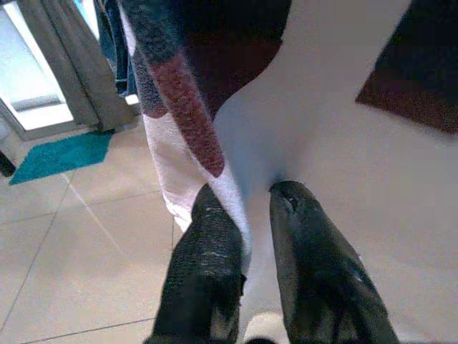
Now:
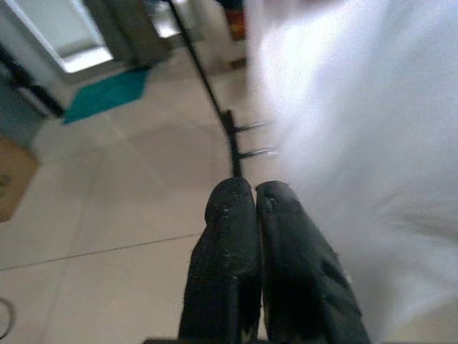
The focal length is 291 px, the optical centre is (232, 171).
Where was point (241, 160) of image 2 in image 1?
hidden
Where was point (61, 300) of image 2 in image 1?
out of view
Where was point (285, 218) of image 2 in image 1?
on the gripper
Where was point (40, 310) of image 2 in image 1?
out of view
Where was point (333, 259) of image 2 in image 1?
on the gripper
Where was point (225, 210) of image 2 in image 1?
on the gripper
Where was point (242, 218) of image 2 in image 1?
on the gripper
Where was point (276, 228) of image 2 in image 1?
on the gripper
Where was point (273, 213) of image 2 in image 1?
on the gripper
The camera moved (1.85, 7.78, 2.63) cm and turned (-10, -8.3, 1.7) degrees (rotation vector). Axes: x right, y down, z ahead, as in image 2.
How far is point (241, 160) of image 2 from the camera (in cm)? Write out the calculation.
Same point in image 1: hidden, so can't triangulate
Depth by eye ≈ 102.3 cm
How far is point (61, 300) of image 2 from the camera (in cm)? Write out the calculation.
Same point in image 1: out of view, so can't triangulate
Depth by eye ≈ 88.4 cm
